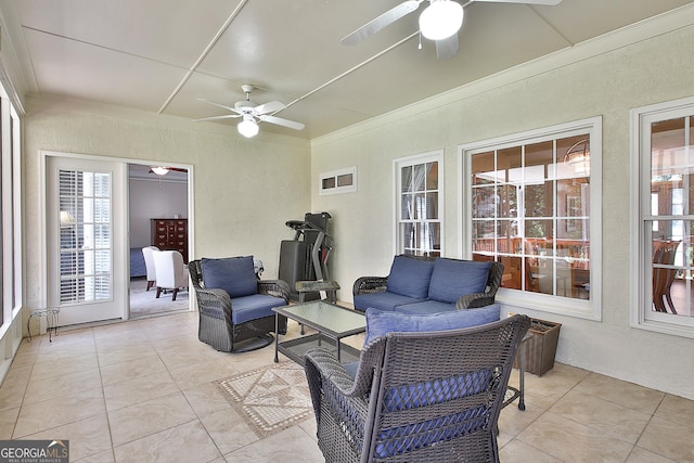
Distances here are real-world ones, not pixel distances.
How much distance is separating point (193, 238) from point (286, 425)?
364 cm

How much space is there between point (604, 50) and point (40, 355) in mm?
5872

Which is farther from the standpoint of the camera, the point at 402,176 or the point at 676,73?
the point at 402,176

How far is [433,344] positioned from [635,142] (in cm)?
274

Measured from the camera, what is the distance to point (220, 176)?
543 cm

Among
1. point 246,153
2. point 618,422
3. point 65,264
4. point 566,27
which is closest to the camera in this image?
point 618,422

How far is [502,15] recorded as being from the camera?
103 inches

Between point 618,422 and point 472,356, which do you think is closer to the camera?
point 472,356

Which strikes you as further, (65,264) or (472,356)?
(65,264)

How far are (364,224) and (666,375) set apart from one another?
12.0 ft

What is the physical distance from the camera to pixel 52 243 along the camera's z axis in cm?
425

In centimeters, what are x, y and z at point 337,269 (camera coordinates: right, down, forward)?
(-15, 64, 589)

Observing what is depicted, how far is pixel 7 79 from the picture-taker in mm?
3053

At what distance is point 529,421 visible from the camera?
2.29 meters

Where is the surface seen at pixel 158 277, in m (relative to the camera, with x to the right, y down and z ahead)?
(-3.23, 0.78, 6.02)

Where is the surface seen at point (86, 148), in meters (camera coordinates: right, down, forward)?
(-3.27, -1.05, 4.40)

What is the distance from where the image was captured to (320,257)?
582 centimetres

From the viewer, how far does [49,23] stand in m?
2.71

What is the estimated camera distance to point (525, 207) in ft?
11.9

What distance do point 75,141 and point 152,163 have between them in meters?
0.86

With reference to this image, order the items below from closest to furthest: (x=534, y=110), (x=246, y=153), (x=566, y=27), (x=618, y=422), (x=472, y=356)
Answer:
(x=472, y=356)
(x=618, y=422)
(x=566, y=27)
(x=534, y=110)
(x=246, y=153)

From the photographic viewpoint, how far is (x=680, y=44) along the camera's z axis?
2596 mm

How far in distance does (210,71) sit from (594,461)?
428cm
